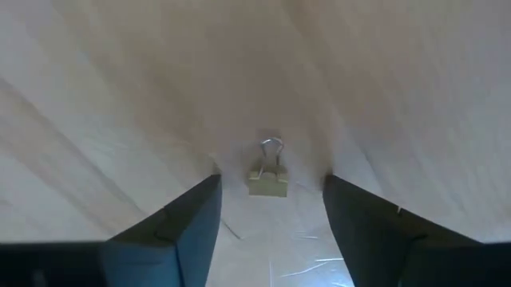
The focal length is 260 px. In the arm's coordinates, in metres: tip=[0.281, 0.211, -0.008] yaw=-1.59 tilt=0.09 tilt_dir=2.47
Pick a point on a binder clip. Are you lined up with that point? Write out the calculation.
Binder clip: pixel (267, 181)
Spot straight below the gripper: (280, 186)
Gap right in the picture: about -0.005 m
Gap up in the picture: about 0.005 m
Picture right, in the arm's axes = (cos(yaw), sin(yaw)) = (cos(-1.59), sin(-1.59)) = (-0.019, -1.000)
Picture up, in the arm's axes = (-sin(yaw), cos(yaw)) = (1.000, -0.019)
Move = gap right * picture right + gap up * picture up = -0.005 * (-0.019, -1.000) + 0.005 * (1.000, -0.019) = (0.005, 0.005) m
Target = tip + move = (0.281, 0.211) + (0.005, 0.005) = (0.286, 0.216) m
Length of the move = sqrt(0.005^2 + 0.005^2) = 0.007 m
Lined up (within 0.02 m)? 0.007 < 0.02, so yes
